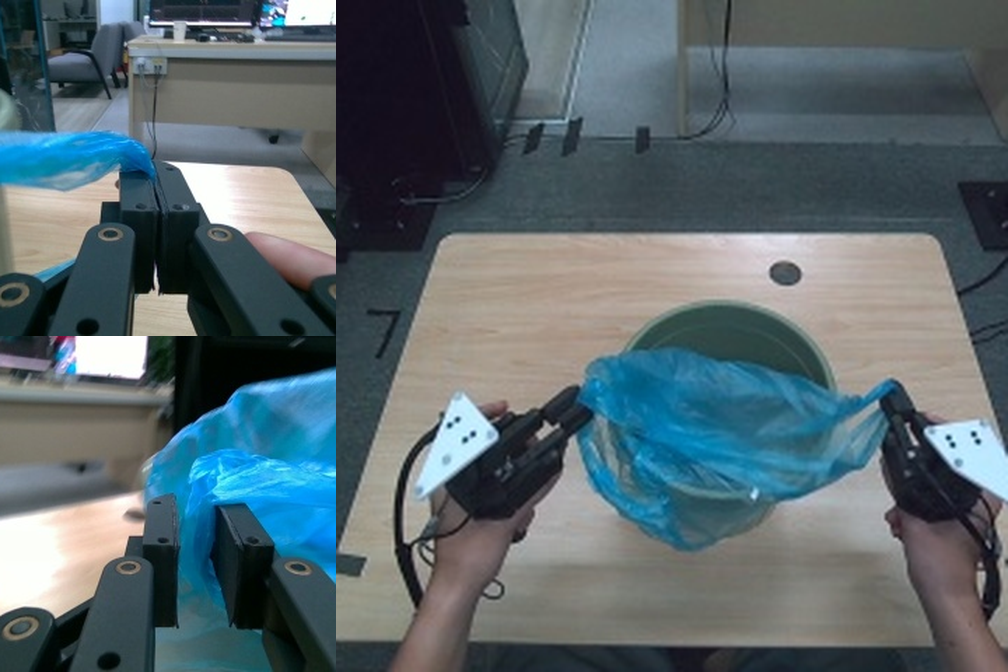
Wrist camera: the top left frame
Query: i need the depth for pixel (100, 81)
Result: Roughly 3.26 meters.
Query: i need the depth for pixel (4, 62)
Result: Roughly 1.36 meters.
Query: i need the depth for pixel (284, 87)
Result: Roughly 1.60 meters.
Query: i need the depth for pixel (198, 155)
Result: Roughly 2.11 meters.
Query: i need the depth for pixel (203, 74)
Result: Roughly 1.56 meters.
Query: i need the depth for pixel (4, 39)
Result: Roughly 1.42 meters.
